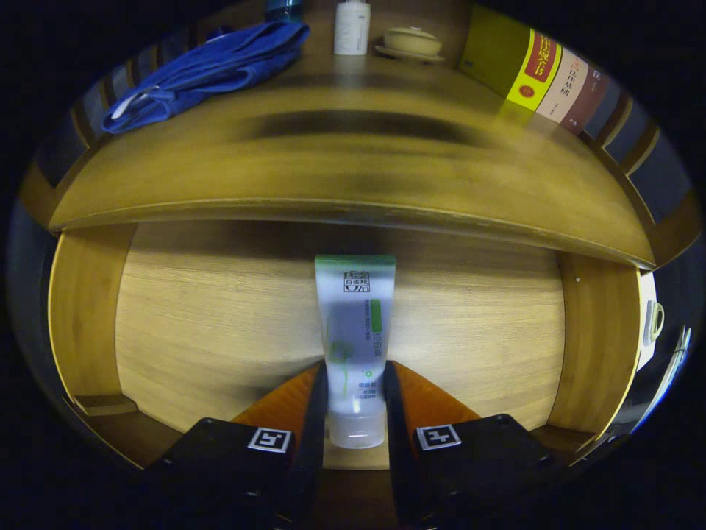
Work out how far the point at (468,331) is from the camera's viewpoint. (in cm) Use a full sentence.
=> As far as I can tell, the point at (468,331) is 17 cm from the camera.
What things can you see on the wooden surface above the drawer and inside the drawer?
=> I can see a folded blue cloth, a white bottle, a small yellowish lidded dish, a colourful box and a squeeze tube.
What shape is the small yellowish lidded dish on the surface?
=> Round, with a domed lid
Camera distance of the open light wooden drawer seen at (210,331) in cm? Use a full sentence.
=> Relative to the camera, the open light wooden drawer seen at (210,331) sits at a depth of 17 cm.
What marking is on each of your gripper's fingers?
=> Each one has a square black-and-white fiducial marker.
quick check: the point at (229,334) or the point at (373,338) closer to cam? Use a full sentence.
=> The point at (229,334) and the point at (373,338) differ in depth, and the closer of them is the point at (373,338).
Which one's nearer, the point at (338,212) or the point at (196,283)? Use a full sentence.
=> Of the point at (196,283) and the point at (338,212), the one nearer the lens is the point at (338,212).
